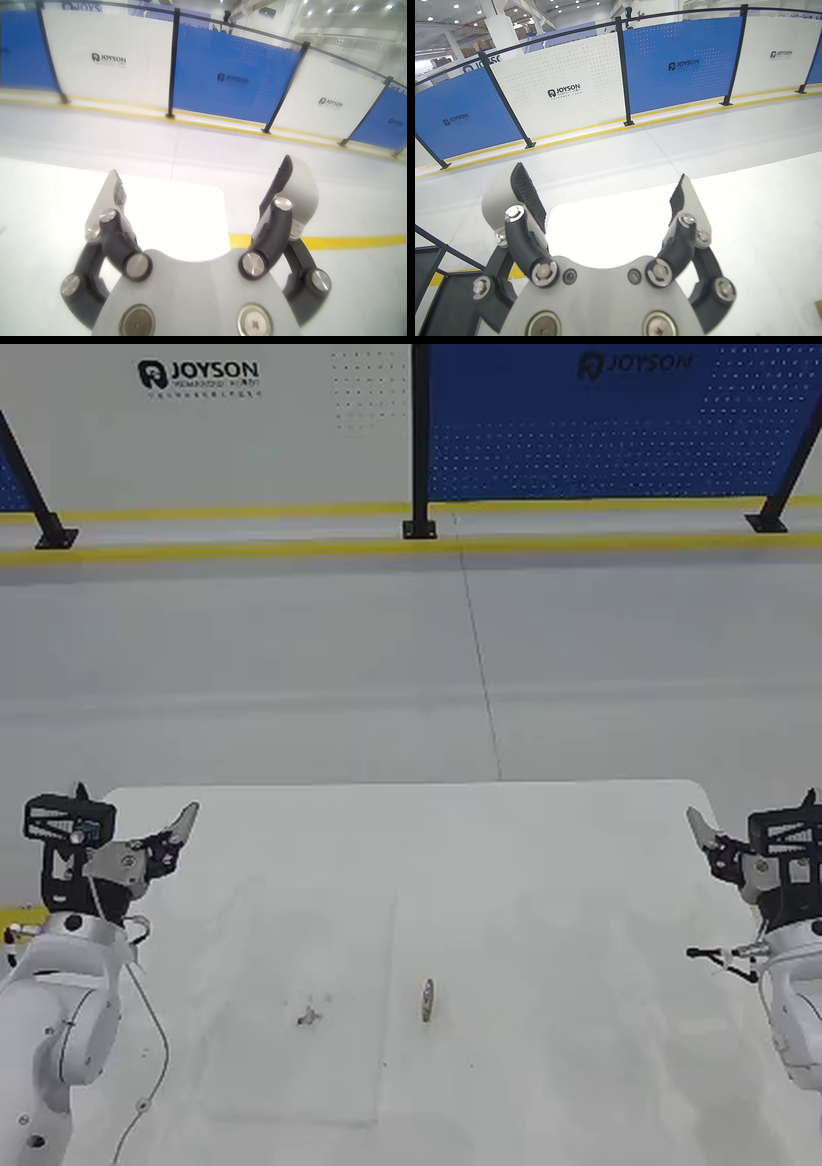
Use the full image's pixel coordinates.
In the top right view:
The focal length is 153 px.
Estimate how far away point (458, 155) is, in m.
2.152
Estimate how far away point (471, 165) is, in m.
2.047
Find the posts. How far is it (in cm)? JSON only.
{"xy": [623, 80], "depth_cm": 180.3}
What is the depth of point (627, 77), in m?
1.792
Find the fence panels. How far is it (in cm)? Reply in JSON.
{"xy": [679, 85], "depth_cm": 190.7}
